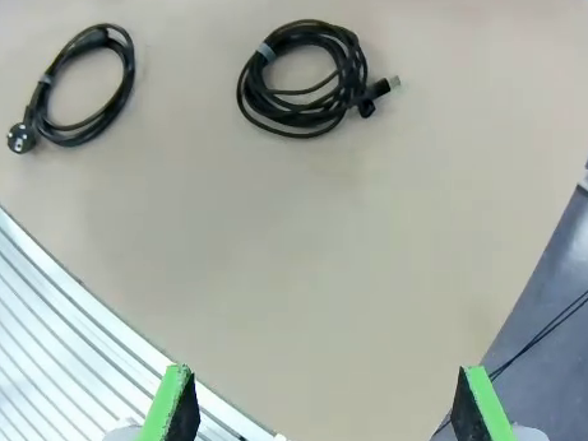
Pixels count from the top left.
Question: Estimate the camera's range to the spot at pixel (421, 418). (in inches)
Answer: 14.4

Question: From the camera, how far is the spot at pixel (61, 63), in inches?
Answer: 20.6

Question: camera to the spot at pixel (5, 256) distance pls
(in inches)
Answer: 26.1

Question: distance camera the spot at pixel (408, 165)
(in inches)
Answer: 16.7

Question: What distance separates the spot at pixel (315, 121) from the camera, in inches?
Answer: 17.2

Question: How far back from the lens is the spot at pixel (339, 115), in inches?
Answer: 17.1

